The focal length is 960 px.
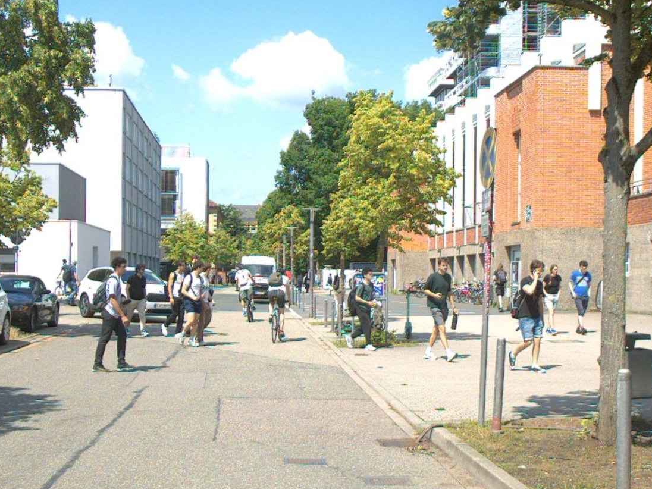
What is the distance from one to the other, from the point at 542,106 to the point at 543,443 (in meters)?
30.4

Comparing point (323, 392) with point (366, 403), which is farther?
point (323, 392)

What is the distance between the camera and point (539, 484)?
6857mm

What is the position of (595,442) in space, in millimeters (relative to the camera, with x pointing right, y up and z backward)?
(2260, -1584, -8142)

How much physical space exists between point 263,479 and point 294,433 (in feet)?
7.92

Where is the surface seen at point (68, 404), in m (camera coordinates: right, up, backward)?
(-3.11, -1.85, -11.44)

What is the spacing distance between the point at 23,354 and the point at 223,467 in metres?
11.2

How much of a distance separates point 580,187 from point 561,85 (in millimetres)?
3779

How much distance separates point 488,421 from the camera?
972 centimetres

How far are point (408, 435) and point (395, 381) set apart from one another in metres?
4.73

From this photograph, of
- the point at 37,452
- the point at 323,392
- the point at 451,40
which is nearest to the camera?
the point at 37,452

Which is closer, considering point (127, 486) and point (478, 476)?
point (127, 486)

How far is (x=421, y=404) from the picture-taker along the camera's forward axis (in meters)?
12.0

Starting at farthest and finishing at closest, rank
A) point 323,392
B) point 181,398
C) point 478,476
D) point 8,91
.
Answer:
point 8,91, point 323,392, point 181,398, point 478,476

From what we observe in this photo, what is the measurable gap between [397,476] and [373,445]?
1648mm

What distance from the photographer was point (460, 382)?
14.5 m

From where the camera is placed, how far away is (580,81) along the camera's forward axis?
123 ft

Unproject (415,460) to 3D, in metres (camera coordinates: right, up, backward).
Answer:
(0.78, -1.80, -8.39)

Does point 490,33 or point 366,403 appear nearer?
point 490,33

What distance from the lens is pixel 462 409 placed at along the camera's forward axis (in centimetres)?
1168

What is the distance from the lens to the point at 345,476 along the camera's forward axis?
7725 mm

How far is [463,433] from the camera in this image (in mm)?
9247

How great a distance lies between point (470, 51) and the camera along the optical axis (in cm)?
939
